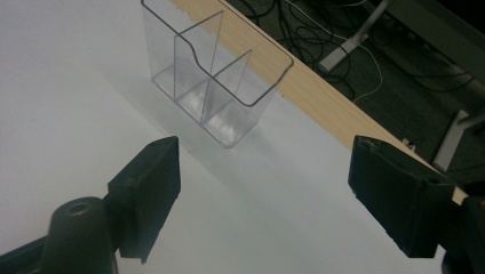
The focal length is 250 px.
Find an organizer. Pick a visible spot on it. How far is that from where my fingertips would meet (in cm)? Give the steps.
Where the fingertips would meet: pixel (261, 151), depth ≈ 11.2 cm
Organizer: pixel (197, 78), depth ≈ 22.4 cm
Ahead = object depth − fingertip depth = 22.4 − 11.2 = 11.2 cm
Right of the fingertips ≈ -4.9 cm
Down from the fingertips ≈ -5.9 cm
Total distance = √(ahead² + right² + down²) = √(11.2² + (-4.9)² + (-5.9)²) = 13.6 cm
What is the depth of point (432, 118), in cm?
138.9
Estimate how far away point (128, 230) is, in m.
0.065
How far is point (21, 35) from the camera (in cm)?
27.7
